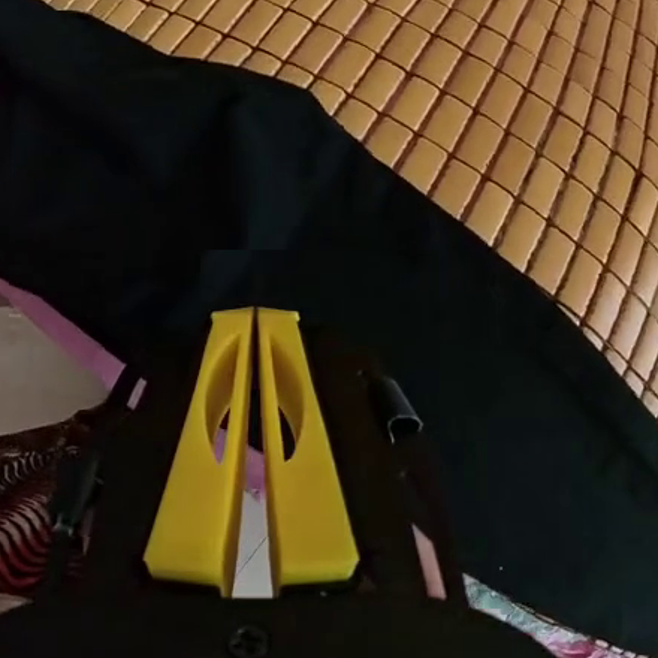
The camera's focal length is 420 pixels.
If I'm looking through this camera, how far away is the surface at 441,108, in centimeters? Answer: 21.4 centimeters
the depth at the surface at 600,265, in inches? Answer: 8.4 inches
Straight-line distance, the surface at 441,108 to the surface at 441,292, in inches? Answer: 4.1 inches
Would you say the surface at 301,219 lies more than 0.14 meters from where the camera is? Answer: yep
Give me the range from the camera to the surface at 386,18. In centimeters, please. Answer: 21.5 centimeters
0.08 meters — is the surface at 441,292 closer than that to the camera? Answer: nope
